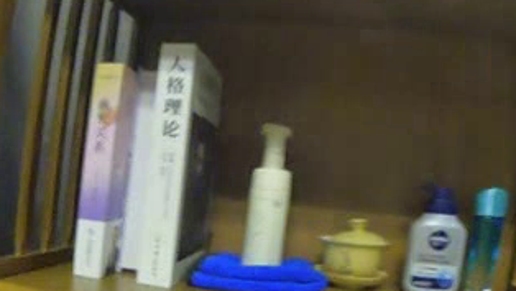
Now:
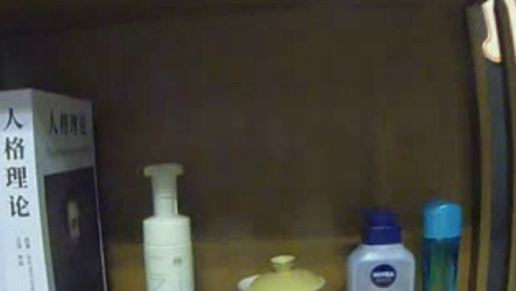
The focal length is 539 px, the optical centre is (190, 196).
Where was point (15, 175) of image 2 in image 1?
[172, 104]
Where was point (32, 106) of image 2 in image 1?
[193, 56]
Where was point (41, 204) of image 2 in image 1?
[186, 132]
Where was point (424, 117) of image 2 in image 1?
[487, 123]
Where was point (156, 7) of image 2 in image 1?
[288, 8]
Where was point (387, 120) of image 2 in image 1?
[456, 122]
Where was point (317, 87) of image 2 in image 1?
[405, 89]
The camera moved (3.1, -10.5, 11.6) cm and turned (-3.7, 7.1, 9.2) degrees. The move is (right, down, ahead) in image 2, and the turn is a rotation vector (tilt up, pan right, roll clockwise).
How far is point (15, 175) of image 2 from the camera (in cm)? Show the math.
Same point in image 1: (172, 104)
Lens distortion: too large to triangulate
Depth by eye: about 38.1 cm
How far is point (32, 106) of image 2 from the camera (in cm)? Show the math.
Same point in image 1: (193, 56)
Lens distortion: too large to triangulate
Depth by eye: about 37.7 cm
